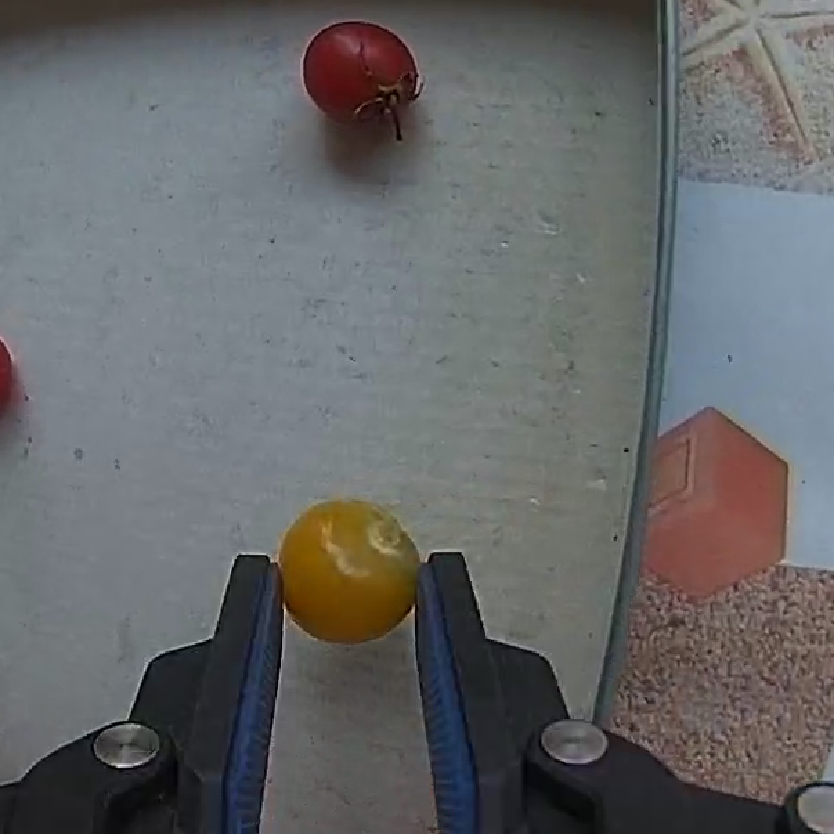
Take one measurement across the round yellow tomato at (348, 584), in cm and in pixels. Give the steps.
True span ~ 2.3 cm
Edge pixels: (348, 499), (348, 643)
Span in the image = 643 - 499 = 144 px
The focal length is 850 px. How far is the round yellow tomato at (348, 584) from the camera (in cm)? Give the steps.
Depth = focal length * true span / span in the image = 850 * 2.3 / 144 = 13.6 cm
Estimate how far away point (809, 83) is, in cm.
12.9
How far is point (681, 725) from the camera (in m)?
0.135
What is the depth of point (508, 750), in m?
0.077
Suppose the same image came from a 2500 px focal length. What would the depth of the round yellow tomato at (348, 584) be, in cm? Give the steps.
Depth = focal length * true span / span in the image = 2500 * 2.3 / 144 = 39.9 cm
